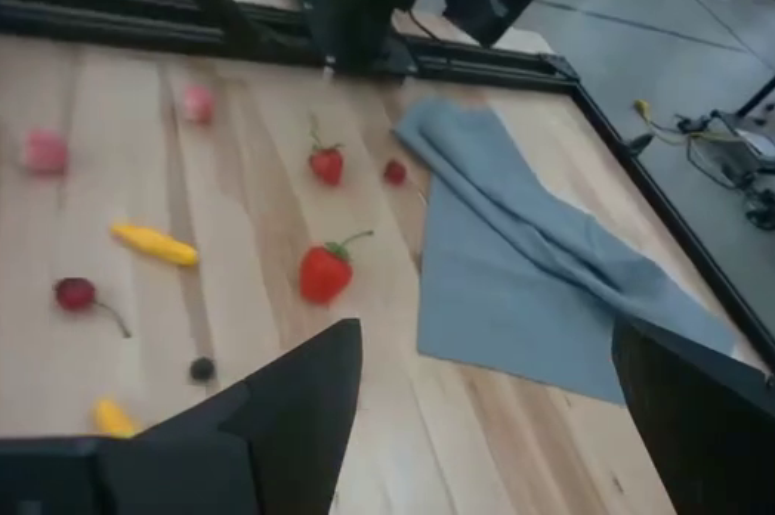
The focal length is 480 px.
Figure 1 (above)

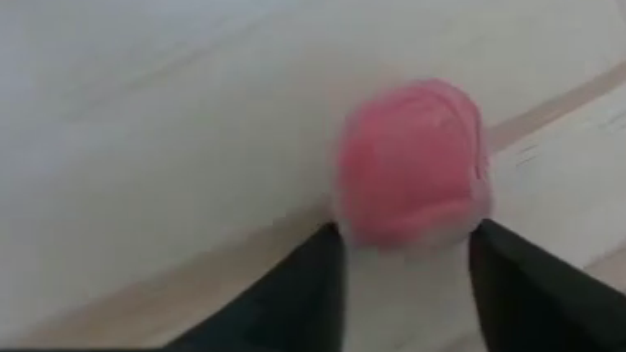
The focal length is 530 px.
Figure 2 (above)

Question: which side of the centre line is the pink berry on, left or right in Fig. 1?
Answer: left

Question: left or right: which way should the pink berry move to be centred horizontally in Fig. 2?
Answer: left

